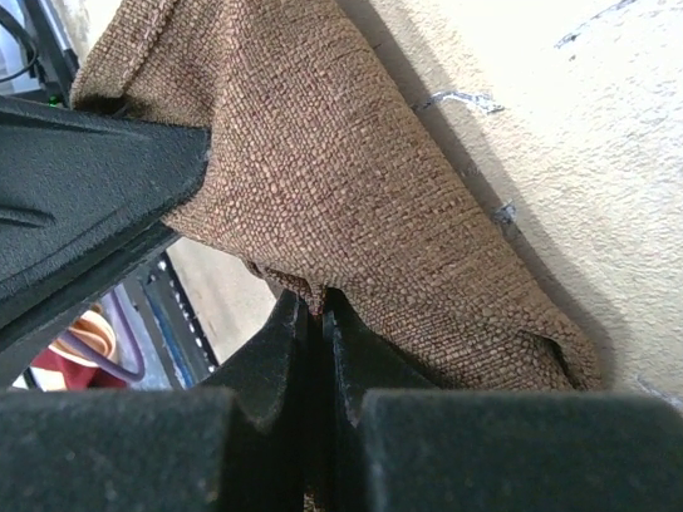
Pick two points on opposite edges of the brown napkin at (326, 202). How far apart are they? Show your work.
Real span ≈ 4.3 cm
Endpoints: (248, 263), (423, 128)
Span in the image = sqrt((423 - 248)^2 + (263 - 128)^2) = 221 px
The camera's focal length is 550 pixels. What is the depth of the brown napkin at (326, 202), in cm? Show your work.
Distance from the camera = focal length * real span / span in the image = 550 * 4.3 / 221 = 10.7 cm
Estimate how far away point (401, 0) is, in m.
0.105
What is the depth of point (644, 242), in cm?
8.0
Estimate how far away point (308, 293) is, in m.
0.117
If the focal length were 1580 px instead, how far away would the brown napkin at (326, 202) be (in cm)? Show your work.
Distance from the camera = focal length * real span / span in the image = 1580 * 4.3 / 221 = 30.7 cm
